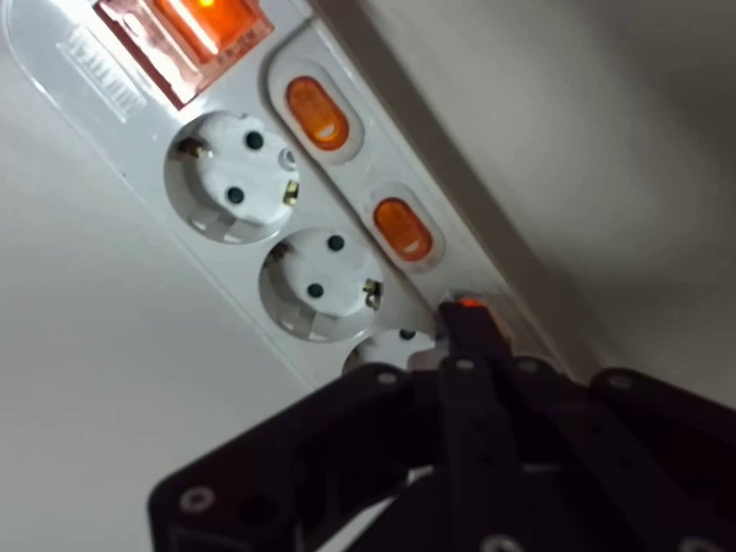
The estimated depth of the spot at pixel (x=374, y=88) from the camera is 176 millimeters.
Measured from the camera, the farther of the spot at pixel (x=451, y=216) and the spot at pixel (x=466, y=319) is the spot at pixel (x=451, y=216).
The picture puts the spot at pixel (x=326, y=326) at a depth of 197 millimeters.
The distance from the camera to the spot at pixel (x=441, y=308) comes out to 166 millimeters.
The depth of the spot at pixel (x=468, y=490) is 80 millimeters.
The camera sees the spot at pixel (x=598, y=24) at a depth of 185 millimeters.
